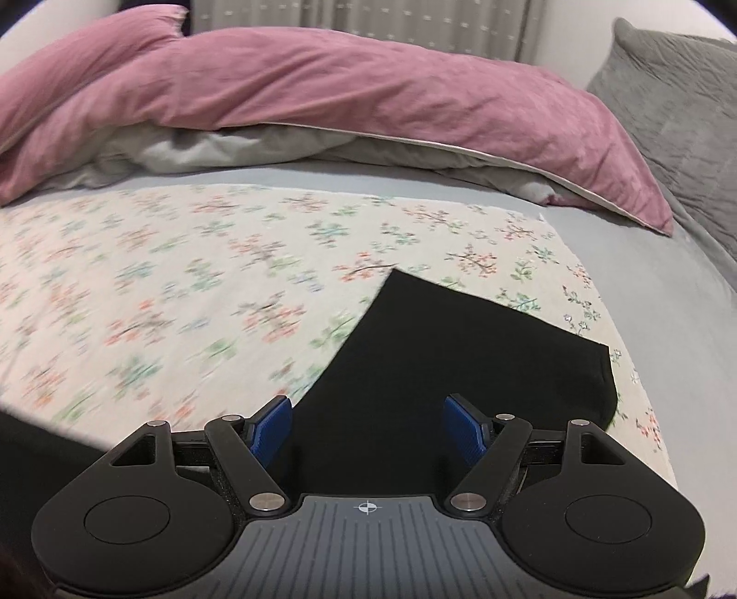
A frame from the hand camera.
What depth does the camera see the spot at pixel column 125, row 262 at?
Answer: around 276 mm
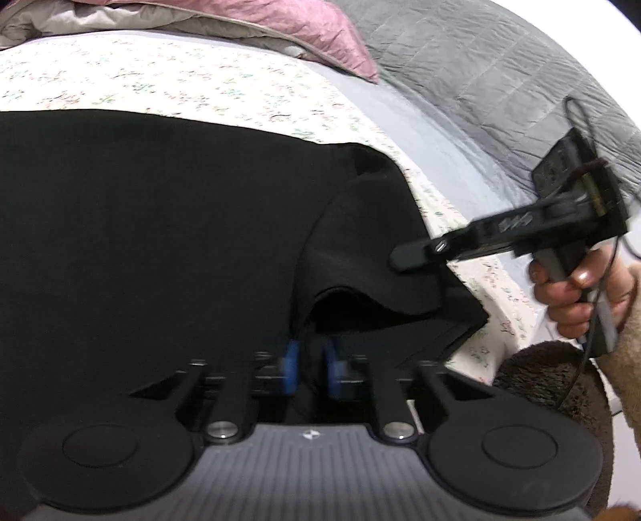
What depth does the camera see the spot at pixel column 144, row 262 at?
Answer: around 147 mm
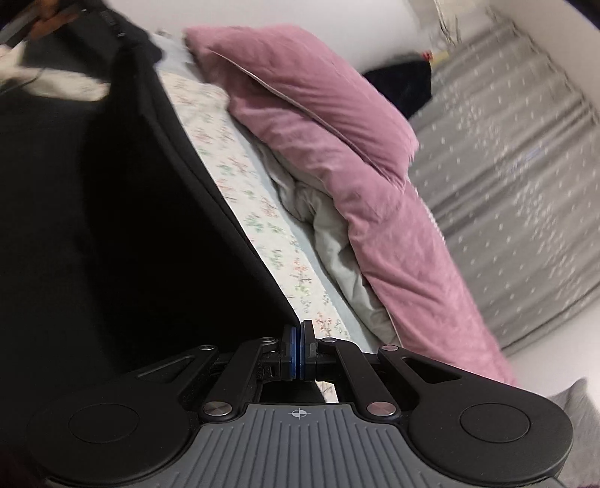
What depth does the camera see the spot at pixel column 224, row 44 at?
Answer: around 573 mm
